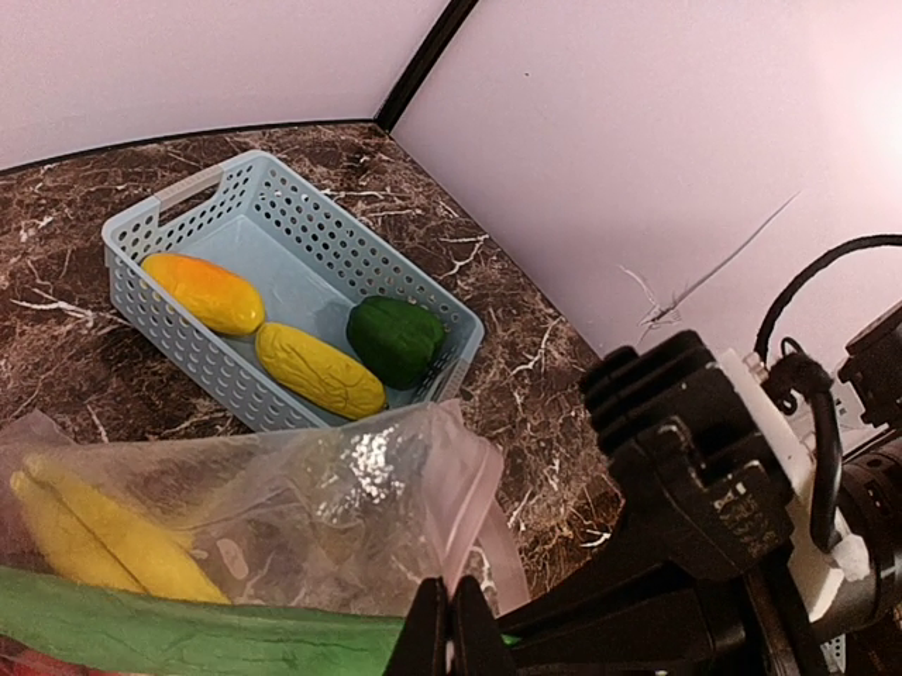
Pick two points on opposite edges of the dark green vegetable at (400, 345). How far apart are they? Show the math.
Actual size ≈ 9.0 cm
Edges: (347, 328), (438, 358)
Size in pixels = √((438 − 347)² + (358 − 328)²) = 96 px
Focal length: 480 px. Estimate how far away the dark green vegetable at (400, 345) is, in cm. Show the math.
Depth = focal length × actual size ÷ size in pixels = 480 × 9.0 ÷ 96 = 45.0 cm
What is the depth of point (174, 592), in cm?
21.7
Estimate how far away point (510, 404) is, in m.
0.553
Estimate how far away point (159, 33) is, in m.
0.394
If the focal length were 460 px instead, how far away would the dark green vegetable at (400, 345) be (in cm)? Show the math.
Depth = focal length × actual size ÷ size in pixels = 460 × 9.0 ÷ 96 = 43.1 cm
